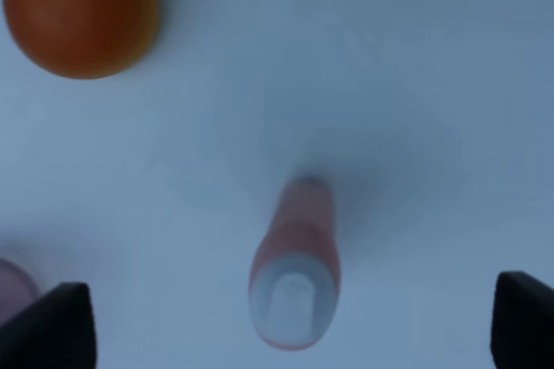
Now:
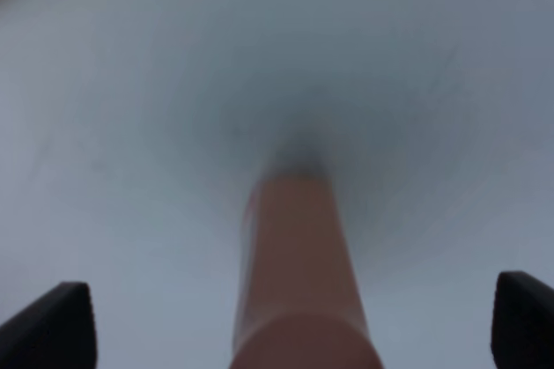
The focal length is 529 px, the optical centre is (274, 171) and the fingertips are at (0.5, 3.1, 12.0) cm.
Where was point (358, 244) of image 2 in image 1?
[347, 237]
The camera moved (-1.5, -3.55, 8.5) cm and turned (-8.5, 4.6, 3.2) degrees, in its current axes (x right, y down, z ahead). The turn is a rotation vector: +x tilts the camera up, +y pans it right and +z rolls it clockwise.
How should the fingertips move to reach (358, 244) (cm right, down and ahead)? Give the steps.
Same point in image 1: (347, 237)
Lens distortion: small
Corrected for the turn = (347, 237) rotated by (8.5, -4.6, -3.2) degrees = (305, 155)
Disparity in y = 155 - 244 = -89 px
Pixels from centre = 155 - 171 = -16 px
Depth = (focal length * move down - pixels from centre * move ahead) / disparity = (529 * (-3.55) - (-16) * 8.5) / (-89) = (-1877.95 - (-136)) / (-89) = -1741.95 / (-89) = 19.6 cm
Right of the camera = (x - centre x) * depth / focal length = (358 - 274) * 19.6 / 529 = 3.1 cm
Down from the camera = (y - centre y) * depth / focal length = (244 - 171) * 19.6 / 529 = 2.7 cm
Offset = (right, down, depth) - fingertips = (3.1, 2.7, 19.6) - (0.5, 3.1, 12.0) = (2.6, -0.4, 7.6) cm
Between the fingers? no
